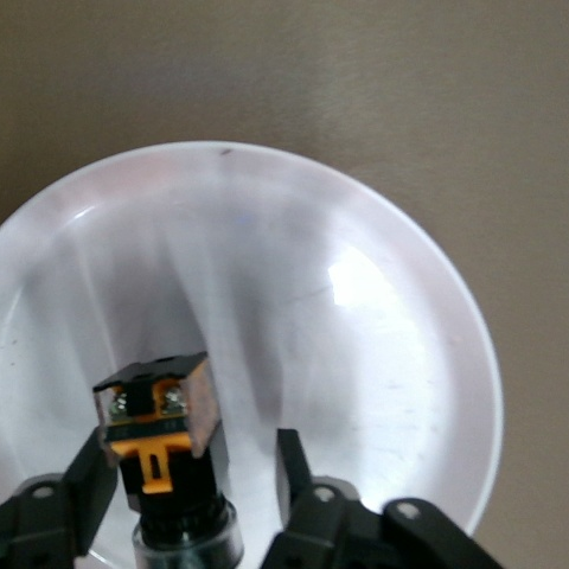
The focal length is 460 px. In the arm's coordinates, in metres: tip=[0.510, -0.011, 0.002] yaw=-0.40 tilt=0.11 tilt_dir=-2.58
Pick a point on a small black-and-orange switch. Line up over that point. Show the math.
Small black-and-orange switch: pixel (161, 445)
Spot straight below the gripper: (199, 453)
Offset right in the picture ≈ -0.007 m
Offset up in the picture ≈ 0.021 m
Picture right, in the arm's axes = (cos(yaw), sin(yaw)) = (cos(-0.40), sin(-0.40)) = (0.921, -0.389)
Picture up, in the arm's axes = (-sin(yaw), cos(yaw)) = (0.389, 0.921)
Move = offset right × picture right + offset up × picture up = -0.007 × (0.921, -0.389) + 0.021 × (0.389, 0.921) = (0.002, 0.022) m
New position = tip + move = (0.510, -0.011) + (0.002, 0.022) = (0.512, 0.011) m
Distance to move = √(0.002² + 0.022²) = 0.022 m
Lined up to begin with (within 0.02 m)? 0.022 ≥ 0.02, so no
